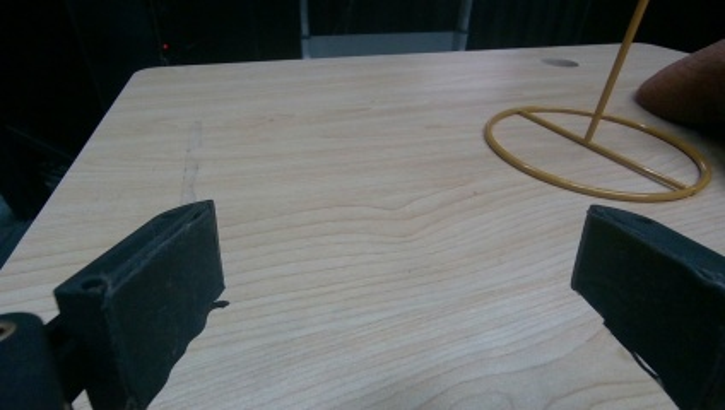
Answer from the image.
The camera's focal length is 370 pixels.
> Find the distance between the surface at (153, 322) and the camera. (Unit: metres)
0.064m
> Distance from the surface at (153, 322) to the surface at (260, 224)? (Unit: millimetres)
147mm
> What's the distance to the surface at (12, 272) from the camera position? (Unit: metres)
0.177m
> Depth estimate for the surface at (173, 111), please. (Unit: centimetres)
34.9cm
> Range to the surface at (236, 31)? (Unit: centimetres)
153.7cm
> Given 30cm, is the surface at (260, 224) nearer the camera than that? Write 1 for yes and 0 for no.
1
